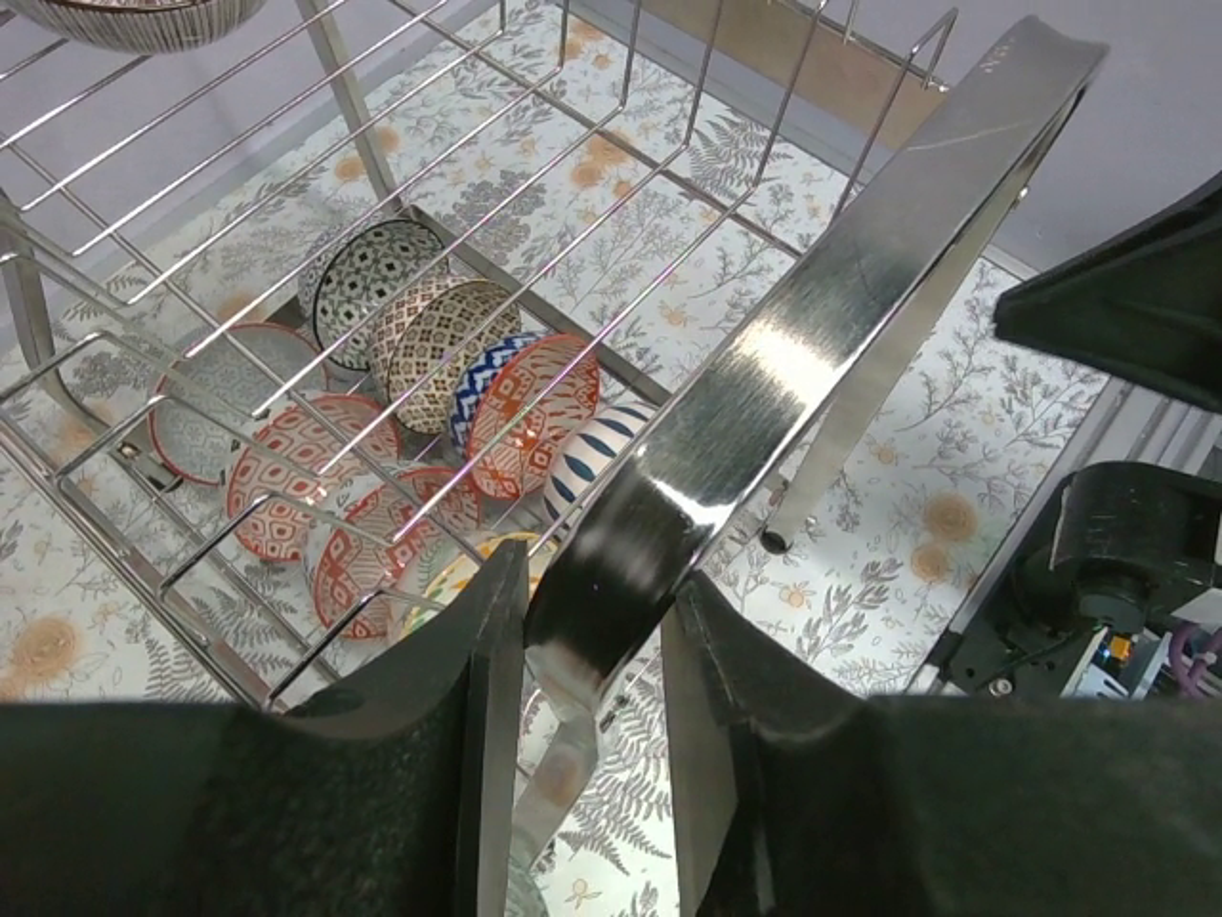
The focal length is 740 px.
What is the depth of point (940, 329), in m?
0.629
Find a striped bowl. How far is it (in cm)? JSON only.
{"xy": [608, 430], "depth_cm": 42.8}
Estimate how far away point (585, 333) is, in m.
0.612
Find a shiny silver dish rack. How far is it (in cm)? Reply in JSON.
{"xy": [965, 218], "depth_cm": 13.2}
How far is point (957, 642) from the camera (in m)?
0.520
